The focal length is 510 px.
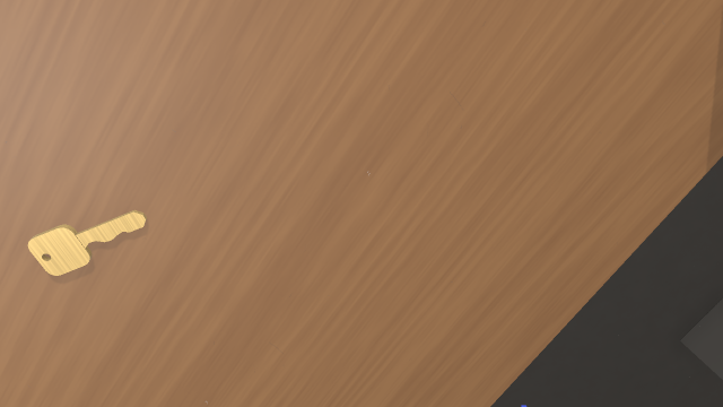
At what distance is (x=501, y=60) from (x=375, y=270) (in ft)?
0.404

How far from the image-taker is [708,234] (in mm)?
1238

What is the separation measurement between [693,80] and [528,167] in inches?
3.63

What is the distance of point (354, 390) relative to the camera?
308 millimetres

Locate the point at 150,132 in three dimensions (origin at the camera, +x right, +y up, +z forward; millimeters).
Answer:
(-93, 31, 226)

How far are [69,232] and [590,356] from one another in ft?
4.569

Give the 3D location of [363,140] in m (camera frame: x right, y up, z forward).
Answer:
(0.001, 0.030, 0.243)

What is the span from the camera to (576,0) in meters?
0.231

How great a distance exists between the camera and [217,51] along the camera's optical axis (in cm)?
21.6

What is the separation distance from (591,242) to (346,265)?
0.459 feet

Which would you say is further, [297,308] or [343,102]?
[297,308]

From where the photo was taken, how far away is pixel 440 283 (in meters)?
0.285

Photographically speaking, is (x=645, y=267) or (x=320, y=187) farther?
(x=645, y=267)

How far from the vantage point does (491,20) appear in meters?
0.229

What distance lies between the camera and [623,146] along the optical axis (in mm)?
266

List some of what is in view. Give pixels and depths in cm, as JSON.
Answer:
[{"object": "key", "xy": [75, 243], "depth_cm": 23.8}]

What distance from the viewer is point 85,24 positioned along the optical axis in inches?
8.03

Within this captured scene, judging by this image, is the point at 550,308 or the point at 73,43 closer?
the point at 73,43
